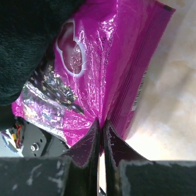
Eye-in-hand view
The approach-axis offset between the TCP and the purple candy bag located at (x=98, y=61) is 0.4 inches.
